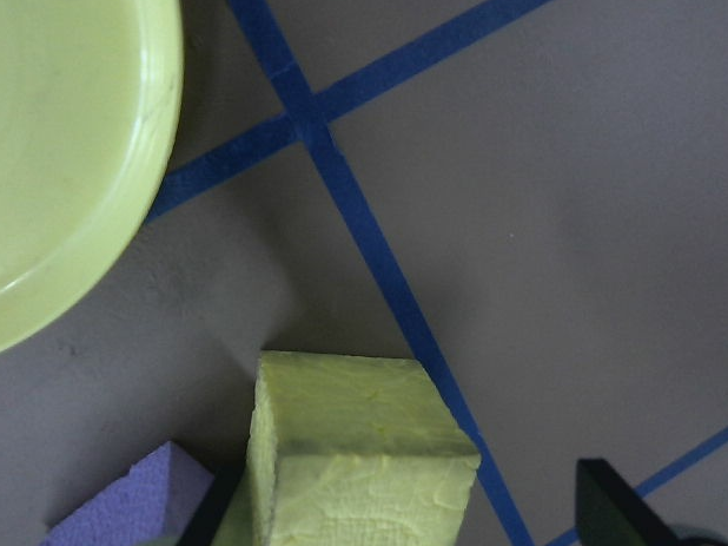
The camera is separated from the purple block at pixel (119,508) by 180 mm.
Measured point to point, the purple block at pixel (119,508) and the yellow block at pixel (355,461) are 89 mm apart.
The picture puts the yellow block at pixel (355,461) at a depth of 147 mm.
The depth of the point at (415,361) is 211 mm.
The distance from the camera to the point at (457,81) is 182 mm.
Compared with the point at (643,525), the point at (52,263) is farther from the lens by 47 mm.
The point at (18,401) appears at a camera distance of 179 mm.
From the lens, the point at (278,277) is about 188 mm away.
